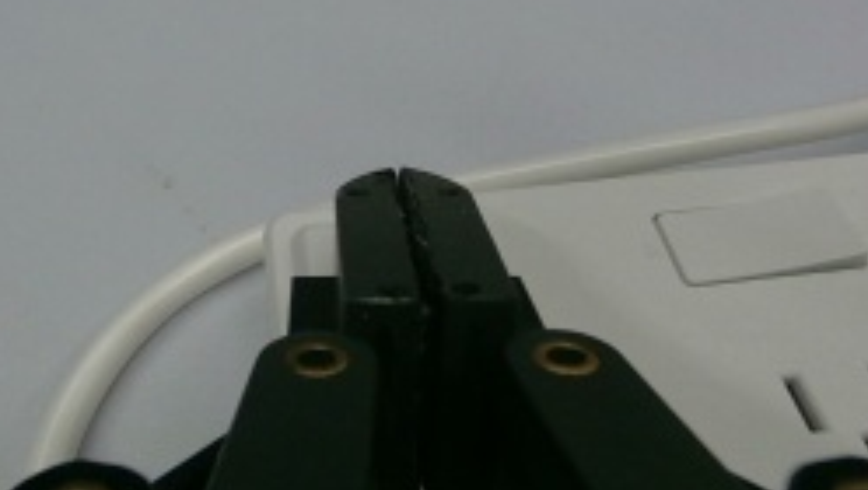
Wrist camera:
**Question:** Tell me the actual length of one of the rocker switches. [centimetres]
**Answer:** It comes to about 2.9cm.

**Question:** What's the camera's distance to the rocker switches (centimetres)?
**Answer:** Approximately 11.6cm.

